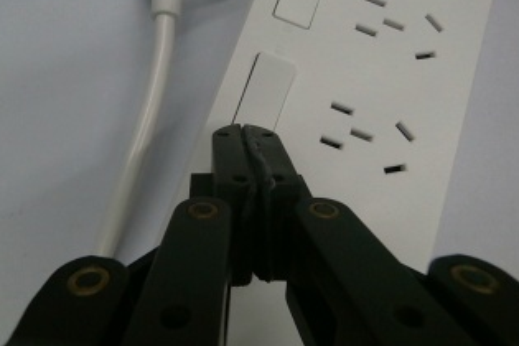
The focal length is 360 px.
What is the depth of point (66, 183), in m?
0.131
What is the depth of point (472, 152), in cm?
14.5
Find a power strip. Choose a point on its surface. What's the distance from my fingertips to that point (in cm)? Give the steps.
Where the fingertips would meet: at (250, 173), depth ≈ 11.2 cm
Power strip: at (350, 74), depth ≈ 12.1 cm
Forward = object depth - fingertip depth = 12.1 - 11.2 = 0.9 cm
Right of the fingertips ≈ 3.5 cm
Down from the fingertips ≈ -3.3 cm
Distance = sqrt(forward^2 + right^2 + down^2) = sqrt(0.9^2 + 3.5^2 + (-3.3)^2) = 4.9 cm
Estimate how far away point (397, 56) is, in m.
0.123
